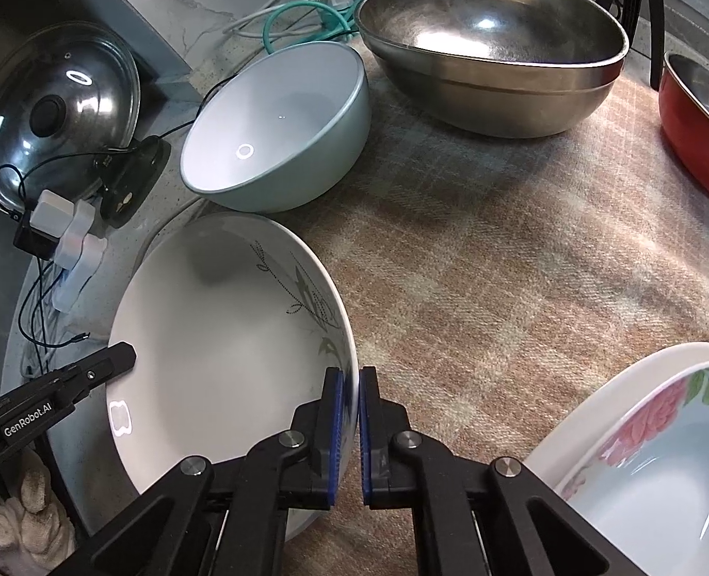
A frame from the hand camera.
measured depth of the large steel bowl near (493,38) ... 14 centimetres
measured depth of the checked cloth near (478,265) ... 14 centimetres
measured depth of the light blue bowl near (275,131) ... 17 centimetres
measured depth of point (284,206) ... 15 centimetres
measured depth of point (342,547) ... 12 centimetres
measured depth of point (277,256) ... 16 centimetres
